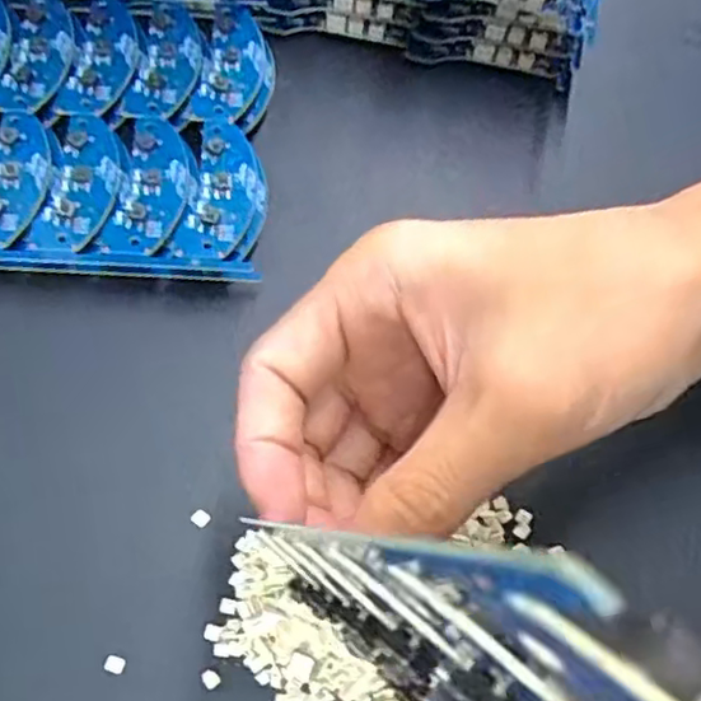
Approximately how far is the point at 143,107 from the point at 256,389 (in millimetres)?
172

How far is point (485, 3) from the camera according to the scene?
0.342 m

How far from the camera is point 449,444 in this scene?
178 millimetres

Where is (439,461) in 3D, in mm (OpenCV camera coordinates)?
(19, 25, 177)

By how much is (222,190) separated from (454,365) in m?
0.147

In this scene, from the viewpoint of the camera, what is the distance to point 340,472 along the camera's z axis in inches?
8.58

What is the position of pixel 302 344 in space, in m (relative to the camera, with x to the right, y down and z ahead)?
(-0.012, -0.001, 0.194)

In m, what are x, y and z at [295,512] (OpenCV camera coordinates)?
(-0.013, 0.037, 0.182)

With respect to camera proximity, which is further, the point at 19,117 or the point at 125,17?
the point at 125,17

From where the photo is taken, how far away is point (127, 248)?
0.937 feet

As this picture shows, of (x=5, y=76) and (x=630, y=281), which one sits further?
(x=5, y=76)

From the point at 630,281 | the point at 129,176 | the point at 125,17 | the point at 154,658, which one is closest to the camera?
the point at 630,281

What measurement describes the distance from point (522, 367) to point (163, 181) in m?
0.176

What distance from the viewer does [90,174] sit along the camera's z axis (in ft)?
0.971

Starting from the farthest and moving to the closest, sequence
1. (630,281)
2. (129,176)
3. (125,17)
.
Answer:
1. (125,17)
2. (129,176)
3. (630,281)

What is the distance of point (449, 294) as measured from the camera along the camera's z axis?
18.8cm

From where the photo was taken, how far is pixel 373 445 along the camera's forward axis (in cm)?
22.4

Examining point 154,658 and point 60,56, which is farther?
point 60,56

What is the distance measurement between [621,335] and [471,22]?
0.217 m

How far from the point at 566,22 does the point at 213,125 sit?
0.491 feet

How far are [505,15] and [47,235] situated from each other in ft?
0.673

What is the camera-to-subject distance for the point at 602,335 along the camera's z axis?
6.97 inches

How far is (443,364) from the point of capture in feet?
0.632
